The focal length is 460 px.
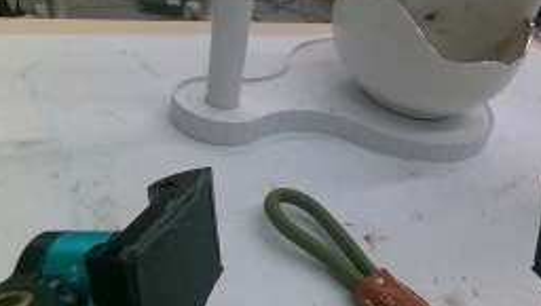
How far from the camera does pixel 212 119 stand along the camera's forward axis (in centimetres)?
26.7

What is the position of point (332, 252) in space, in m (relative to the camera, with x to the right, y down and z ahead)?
(0.028, 0.045, 0.201)

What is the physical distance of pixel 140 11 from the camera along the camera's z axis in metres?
2.106

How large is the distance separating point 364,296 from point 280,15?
2260 mm

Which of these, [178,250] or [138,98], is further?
[138,98]

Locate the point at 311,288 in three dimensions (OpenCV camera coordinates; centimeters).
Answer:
(1.8, 5.8, 19.3)

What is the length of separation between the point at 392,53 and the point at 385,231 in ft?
0.364

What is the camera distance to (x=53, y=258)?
0.266ft

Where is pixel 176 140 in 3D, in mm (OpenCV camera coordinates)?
(-51, -6, 268)

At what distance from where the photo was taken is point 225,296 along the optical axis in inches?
7.22

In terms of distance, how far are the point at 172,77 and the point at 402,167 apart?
0.167 m

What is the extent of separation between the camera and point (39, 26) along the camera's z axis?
1.166 feet

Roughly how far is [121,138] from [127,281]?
200mm

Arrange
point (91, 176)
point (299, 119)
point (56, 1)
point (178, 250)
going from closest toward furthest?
point (178, 250), point (91, 176), point (299, 119), point (56, 1)

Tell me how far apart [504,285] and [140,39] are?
0.304 metres

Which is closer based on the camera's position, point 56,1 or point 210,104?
point 210,104

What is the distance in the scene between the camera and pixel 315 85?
32.9cm

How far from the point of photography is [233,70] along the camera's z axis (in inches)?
10.62

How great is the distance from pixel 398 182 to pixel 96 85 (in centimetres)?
19.4

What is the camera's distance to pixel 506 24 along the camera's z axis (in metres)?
0.298

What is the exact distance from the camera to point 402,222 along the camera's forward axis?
9.48 inches

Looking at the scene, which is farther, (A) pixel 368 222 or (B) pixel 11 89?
(B) pixel 11 89

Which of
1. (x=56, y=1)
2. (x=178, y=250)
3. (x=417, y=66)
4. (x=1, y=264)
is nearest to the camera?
(x=178, y=250)
